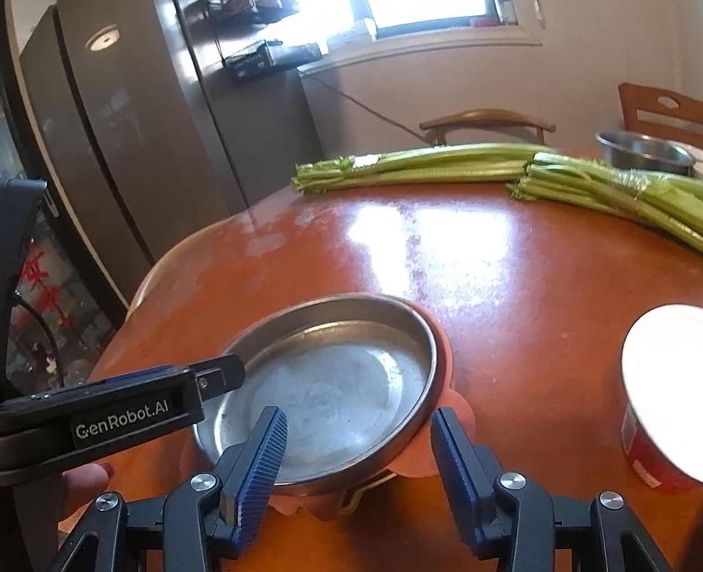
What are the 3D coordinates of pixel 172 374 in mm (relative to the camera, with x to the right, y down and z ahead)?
(-61, 29, 103)

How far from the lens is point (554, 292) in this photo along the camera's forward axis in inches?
9.51

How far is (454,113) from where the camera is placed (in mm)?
1144

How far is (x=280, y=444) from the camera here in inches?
4.12

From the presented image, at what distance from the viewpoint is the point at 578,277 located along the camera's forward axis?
0.248m

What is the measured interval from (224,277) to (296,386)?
0.815ft

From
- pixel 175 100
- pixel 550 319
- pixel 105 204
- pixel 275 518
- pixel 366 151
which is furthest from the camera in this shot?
pixel 366 151

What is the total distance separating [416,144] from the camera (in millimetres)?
1269

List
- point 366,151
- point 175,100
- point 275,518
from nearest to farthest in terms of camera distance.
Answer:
point 275,518 < point 175,100 < point 366,151

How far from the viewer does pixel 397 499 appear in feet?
0.488

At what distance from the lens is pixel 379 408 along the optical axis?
0.543 feet

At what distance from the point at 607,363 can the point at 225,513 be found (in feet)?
0.742

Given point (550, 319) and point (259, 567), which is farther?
point (550, 319)

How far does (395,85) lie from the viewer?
1.148 m

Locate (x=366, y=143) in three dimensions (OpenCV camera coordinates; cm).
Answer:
(5.7, -58.3, 132.2)

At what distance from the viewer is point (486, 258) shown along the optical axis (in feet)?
0.985

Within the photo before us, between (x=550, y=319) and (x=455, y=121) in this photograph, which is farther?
(x=455, y=121)

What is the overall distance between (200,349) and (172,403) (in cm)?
21.0

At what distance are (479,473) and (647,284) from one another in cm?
27.0

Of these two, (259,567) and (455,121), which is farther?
(455,121)

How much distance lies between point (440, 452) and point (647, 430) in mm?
89

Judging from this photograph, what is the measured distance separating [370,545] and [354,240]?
31.2 cm

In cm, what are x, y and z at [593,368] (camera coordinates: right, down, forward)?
(15.4, 4.9, 17.6)
